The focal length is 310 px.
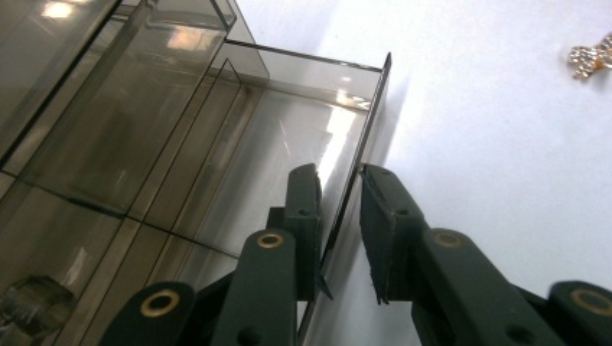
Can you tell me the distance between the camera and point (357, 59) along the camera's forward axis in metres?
0.142

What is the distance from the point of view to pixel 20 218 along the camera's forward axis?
6.7cm

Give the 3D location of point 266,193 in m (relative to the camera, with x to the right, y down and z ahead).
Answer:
(-0.016, 0.008, 0.126)

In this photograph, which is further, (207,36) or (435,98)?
(435,98)

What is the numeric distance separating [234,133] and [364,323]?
0.297 ft

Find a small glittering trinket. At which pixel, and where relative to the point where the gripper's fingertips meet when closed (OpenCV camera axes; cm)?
[591,58], offset (9.7, -5.0, 0.3)

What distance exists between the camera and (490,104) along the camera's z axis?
0.403 ft

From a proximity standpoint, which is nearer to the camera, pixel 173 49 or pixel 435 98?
pixel 173 49

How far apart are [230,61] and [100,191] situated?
0.214 feet

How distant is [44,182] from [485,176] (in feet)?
0.431

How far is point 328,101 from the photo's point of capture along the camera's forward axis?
13.7cm

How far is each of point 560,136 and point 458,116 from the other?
0.036 metres

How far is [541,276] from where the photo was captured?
0.099m

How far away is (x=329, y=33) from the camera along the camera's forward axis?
0.151 meters

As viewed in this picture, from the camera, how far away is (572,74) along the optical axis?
4.77 inches

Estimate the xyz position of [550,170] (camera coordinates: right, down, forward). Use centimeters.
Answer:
(8.6, -0.1, 11.0)

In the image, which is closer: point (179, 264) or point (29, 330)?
point (29, 330)

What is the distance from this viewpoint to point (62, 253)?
0.250 ft
